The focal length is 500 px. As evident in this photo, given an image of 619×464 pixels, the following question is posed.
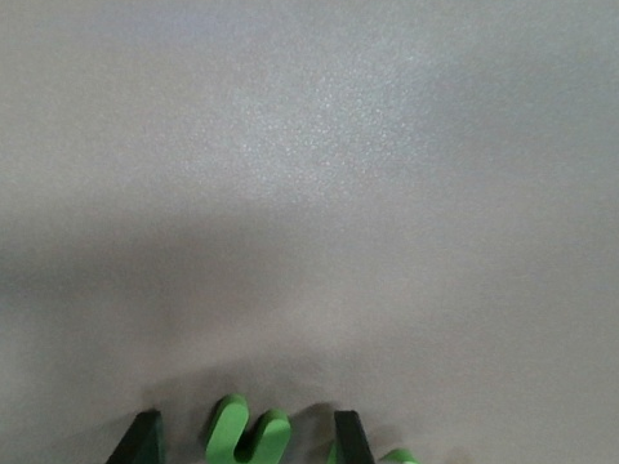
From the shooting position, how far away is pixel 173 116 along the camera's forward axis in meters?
0.143

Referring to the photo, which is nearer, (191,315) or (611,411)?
(191,315)

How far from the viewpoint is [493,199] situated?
0.164 metres

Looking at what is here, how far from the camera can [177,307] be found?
5.81 inches

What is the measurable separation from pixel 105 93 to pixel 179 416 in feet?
0.324

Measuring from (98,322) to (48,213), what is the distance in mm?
35

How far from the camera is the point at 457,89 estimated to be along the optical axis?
159mm

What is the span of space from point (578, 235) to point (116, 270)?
0.149 meters

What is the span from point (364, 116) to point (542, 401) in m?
0.115

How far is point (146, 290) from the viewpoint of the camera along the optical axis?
146 mm

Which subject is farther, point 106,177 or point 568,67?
point 568,67

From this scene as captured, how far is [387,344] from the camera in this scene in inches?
6.35

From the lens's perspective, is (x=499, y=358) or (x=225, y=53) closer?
(x=225, y=53)

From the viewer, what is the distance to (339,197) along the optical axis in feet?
0.507

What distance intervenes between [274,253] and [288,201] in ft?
0.053

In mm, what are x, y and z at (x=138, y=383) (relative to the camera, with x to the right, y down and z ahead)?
(-52, 46, 147)

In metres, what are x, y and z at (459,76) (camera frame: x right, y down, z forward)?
(0.046, -0.048, 0.159)

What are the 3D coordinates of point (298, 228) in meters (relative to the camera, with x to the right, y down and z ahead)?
(-0.004, -0.001, 0.153)

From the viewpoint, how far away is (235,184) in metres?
0.148

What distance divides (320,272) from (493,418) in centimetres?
8.0

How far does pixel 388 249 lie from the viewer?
15.9 centimetres
